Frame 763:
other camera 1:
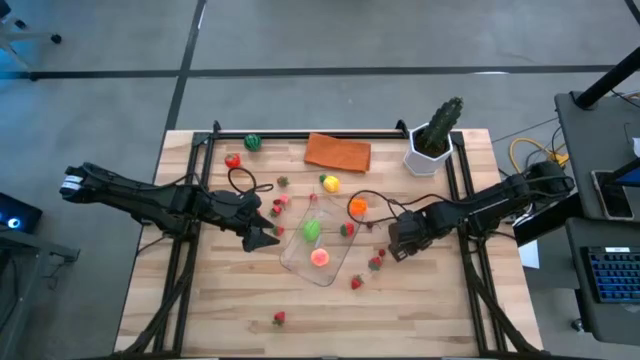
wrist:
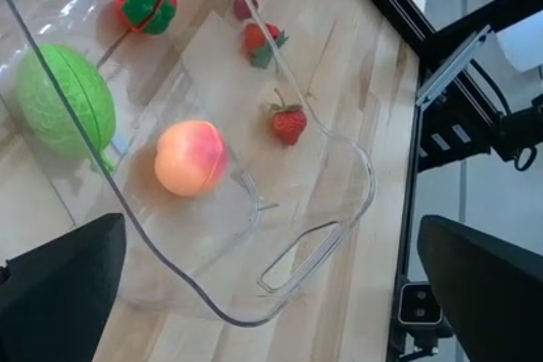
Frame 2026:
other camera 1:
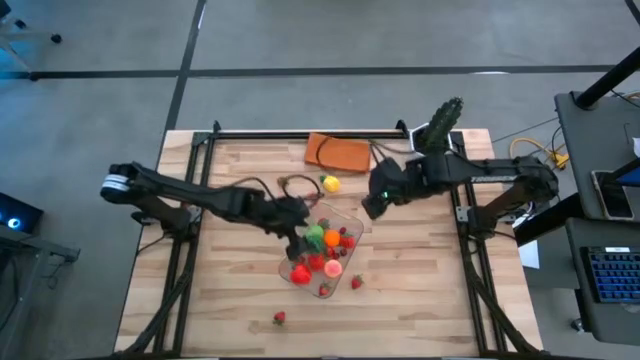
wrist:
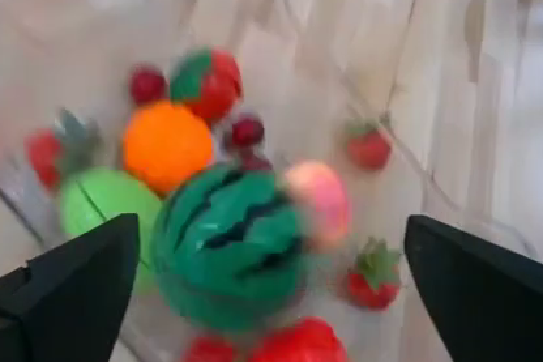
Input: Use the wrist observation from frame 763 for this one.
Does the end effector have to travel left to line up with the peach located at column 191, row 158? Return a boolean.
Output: true
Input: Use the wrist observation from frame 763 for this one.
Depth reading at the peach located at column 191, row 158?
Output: Depth: 28.5 centimeters.
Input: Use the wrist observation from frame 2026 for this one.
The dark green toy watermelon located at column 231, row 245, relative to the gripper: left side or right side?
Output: Left, that's it.
